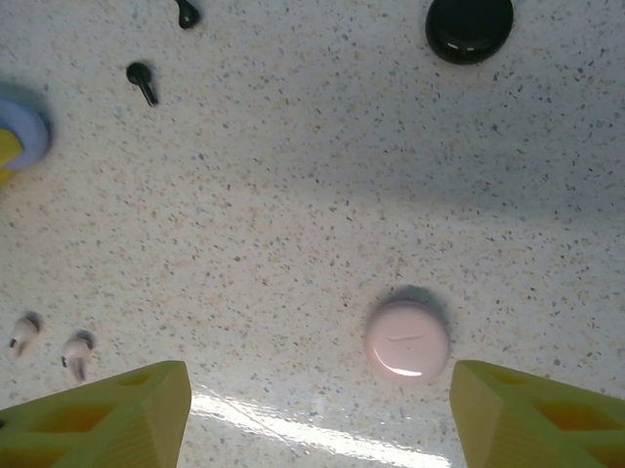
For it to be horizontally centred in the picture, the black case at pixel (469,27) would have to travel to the left.
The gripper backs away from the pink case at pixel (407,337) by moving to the left.
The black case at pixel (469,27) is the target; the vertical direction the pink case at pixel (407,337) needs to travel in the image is up.
